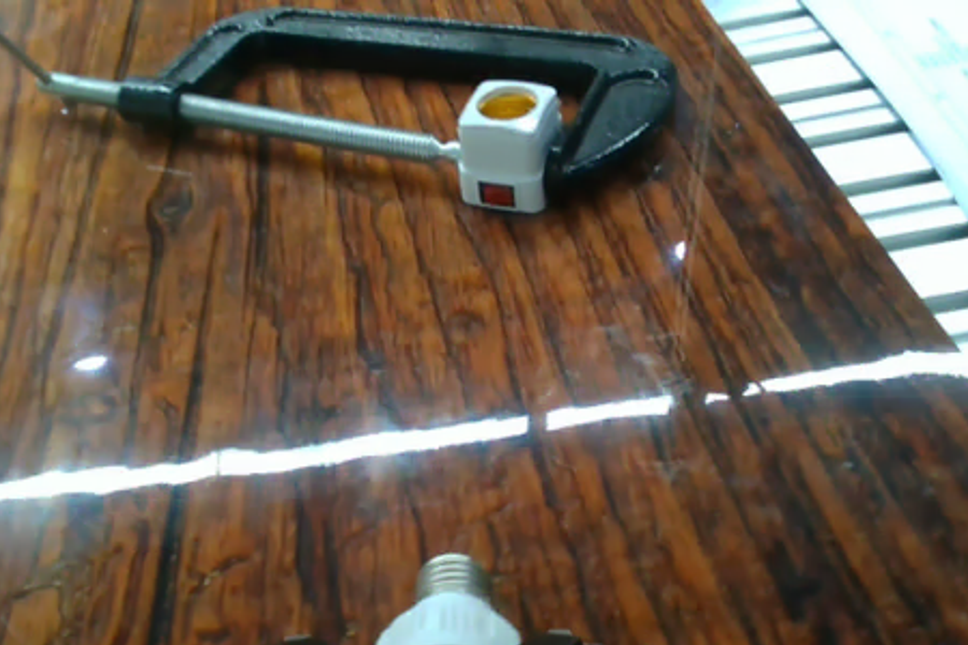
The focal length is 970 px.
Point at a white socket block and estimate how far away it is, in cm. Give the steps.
Position in the image: (504, 142)
Endpoints: (497, 208), (515, 82)
Span in the image = √((515 − 497)² + (208 − 82)²) = 127 px
Actual span ≈ 6.0 cm
Depth = focal length × actual span ÷ span in the image = 970 × 6.0 ÷ 127 = 45.8 cm
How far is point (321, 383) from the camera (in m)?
0.42
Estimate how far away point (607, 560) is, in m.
0.34
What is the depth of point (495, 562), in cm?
34.9
